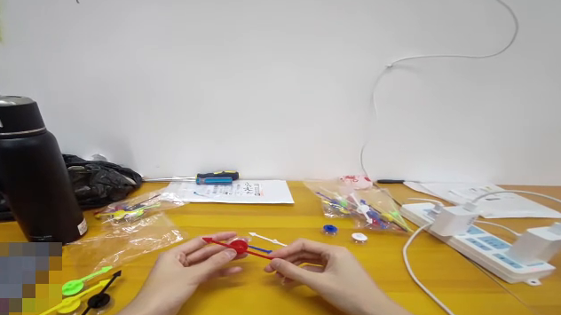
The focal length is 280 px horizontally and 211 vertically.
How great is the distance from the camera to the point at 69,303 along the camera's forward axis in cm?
25.5

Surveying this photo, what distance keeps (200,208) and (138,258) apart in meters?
0.20

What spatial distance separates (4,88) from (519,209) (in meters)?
1.12

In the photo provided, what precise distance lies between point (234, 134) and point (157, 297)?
479 millimetres

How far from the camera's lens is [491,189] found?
2.512 ft

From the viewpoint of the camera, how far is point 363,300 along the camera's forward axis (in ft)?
0.89

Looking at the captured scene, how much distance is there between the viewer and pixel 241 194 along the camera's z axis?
1.960 feet

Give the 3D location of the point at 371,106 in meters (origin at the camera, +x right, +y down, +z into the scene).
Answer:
(0.185, -0.140, 0.652)

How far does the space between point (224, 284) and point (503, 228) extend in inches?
20.07

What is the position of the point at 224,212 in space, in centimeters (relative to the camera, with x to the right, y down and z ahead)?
(-11.2, 14.5, 52.9)

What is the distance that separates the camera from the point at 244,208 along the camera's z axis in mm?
550

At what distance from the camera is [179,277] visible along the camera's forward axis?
0.26 meters

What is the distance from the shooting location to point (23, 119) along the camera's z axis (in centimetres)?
30.0

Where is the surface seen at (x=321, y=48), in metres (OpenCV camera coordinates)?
(0.071, -0.276, 0.594)

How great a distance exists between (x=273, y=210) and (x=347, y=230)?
5.72 inches

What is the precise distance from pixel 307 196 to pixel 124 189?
0.38 metres

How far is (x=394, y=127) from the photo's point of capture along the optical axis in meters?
0.68

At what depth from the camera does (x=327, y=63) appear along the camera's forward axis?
61.0cm
